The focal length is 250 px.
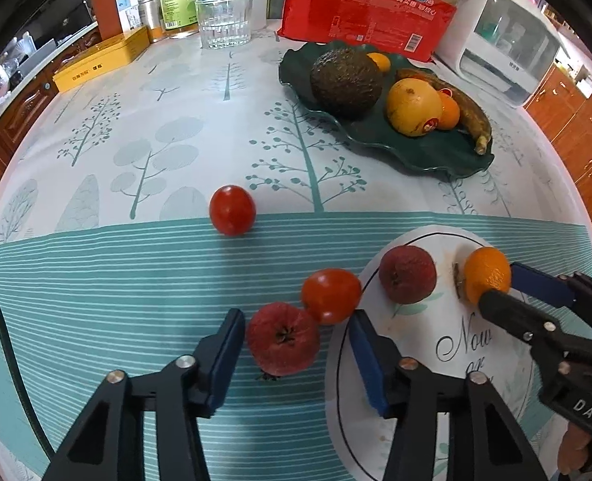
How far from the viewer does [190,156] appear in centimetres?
16.8

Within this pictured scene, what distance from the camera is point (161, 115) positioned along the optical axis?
7.47 inches

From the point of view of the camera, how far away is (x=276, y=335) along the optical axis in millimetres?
98

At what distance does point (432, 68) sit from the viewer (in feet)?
1.05

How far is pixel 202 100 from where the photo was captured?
7.90 inches

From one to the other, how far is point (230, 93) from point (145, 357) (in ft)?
0.77

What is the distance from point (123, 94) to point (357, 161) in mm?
288

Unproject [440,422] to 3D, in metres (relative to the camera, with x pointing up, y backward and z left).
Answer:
(-0.113, -0.104, -0.092)

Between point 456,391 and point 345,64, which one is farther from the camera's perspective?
point 345,64

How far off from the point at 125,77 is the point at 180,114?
18.9 cm

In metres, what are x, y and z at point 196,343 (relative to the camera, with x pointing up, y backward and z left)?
(-0.054, -0.116, 0.053)

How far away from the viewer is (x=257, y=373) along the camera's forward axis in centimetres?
11.3

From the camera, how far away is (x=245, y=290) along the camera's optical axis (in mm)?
131

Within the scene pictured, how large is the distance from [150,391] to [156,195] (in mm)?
132

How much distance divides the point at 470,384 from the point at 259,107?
0.24m

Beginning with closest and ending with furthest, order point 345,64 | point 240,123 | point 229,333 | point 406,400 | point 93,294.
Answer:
point 406,400 < point 229,333 < point 93,294 < point 345,64 < point 240,123

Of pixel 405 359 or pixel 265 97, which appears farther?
pixel 265 97

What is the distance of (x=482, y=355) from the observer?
12.4 centimetres

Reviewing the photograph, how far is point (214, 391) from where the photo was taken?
0.212 ft

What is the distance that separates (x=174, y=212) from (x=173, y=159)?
0.05m

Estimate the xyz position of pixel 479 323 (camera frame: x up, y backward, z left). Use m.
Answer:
(-0.057, -0.134, -0.132)

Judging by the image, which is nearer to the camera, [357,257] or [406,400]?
[406,400]

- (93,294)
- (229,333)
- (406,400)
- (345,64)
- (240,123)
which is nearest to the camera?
(406,400)
